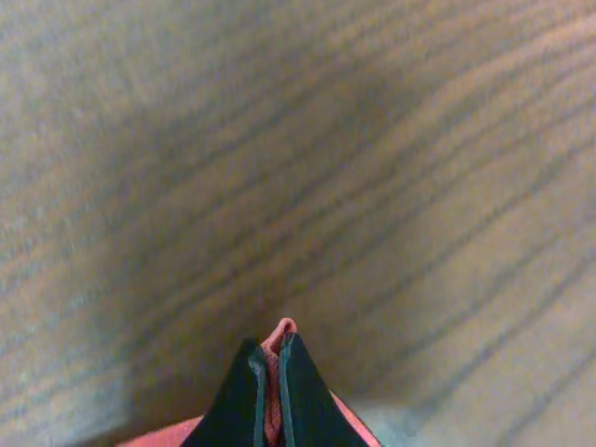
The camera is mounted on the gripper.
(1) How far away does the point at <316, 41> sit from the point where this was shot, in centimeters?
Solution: Looks like 10.3 cm.
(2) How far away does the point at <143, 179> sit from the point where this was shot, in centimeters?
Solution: Looks like 9.7 cm.
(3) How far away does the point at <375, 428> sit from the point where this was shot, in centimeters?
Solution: Looks like 9.8 cm.
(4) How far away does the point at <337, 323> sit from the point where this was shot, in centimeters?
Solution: Looks like 9.9 cm.
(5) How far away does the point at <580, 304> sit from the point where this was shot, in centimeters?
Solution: Looks like 10.4 cm.
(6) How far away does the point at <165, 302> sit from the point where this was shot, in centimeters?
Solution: Looks like 9.6 cm.
